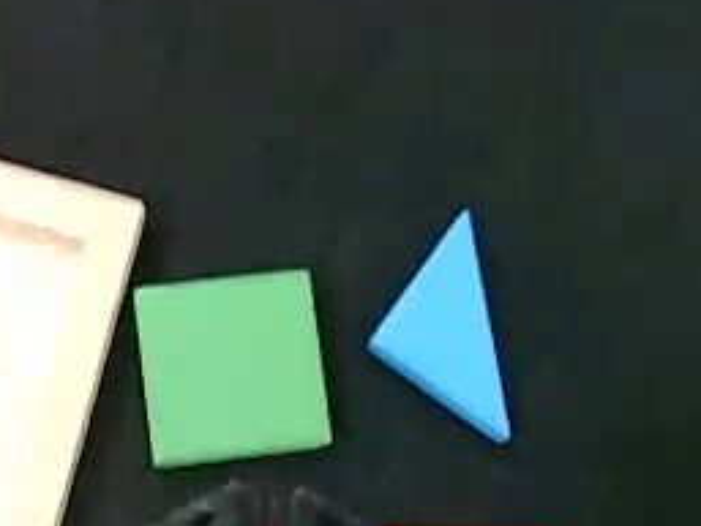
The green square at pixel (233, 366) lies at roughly 0.242 meters from the camera.
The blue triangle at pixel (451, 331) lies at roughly 0.249 meters from the camera.
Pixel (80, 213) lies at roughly 0.251 meters from the camera.
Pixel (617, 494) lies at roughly 0.254 meters from the camera.
